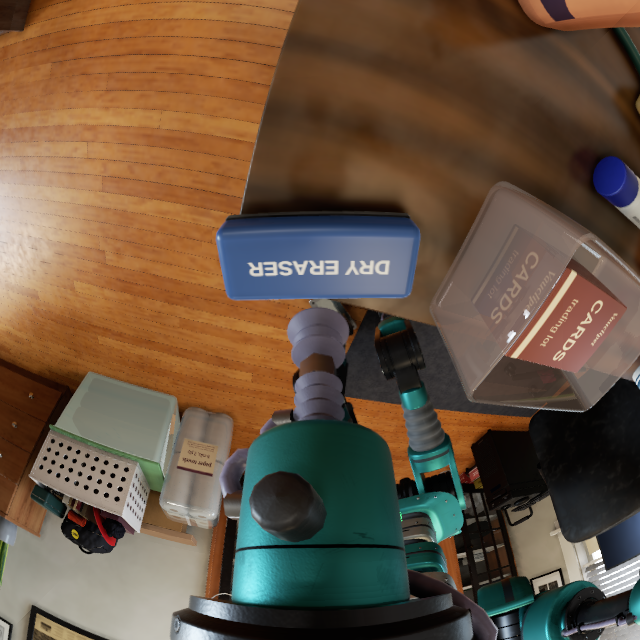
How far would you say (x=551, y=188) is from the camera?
0.158 metres

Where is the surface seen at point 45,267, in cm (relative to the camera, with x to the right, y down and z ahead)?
(-117.4, -22.5, 94.6)

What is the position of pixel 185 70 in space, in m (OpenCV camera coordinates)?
(-0.369, -0.684, 0.599)

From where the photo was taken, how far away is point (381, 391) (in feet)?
4.597

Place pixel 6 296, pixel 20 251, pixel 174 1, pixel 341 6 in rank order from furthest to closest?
pixel 6 296
pixel 20 251
pixel 174 1
pixel 341 6

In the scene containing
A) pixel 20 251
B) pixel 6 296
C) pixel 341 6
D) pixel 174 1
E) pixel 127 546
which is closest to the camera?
pixel 341 6

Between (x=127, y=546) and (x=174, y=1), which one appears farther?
(x=127, y=546)

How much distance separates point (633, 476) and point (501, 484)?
1.071 m

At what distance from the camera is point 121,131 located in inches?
26.89

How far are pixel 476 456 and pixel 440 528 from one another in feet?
4.772

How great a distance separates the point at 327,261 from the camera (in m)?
0.163

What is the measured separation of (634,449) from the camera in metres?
0.534

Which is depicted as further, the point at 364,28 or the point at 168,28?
the point at 168,28

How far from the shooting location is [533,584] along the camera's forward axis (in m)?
1.342

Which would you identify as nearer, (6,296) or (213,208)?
(213,208)

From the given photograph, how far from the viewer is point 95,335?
1181mm

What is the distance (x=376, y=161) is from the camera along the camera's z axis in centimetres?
15.7

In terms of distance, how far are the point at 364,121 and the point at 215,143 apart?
2.581 ft

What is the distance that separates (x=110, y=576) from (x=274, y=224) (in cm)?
205.6

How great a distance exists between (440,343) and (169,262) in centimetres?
109.2

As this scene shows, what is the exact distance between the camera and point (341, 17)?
105mm

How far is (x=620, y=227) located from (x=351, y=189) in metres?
0.240

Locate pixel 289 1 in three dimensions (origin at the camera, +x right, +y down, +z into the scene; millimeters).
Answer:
(-79, -823, 495)
